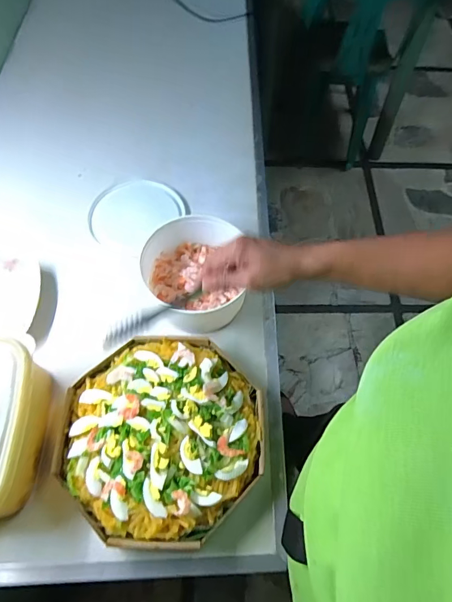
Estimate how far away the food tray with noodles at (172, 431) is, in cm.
53.0
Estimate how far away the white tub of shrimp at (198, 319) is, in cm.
63.9
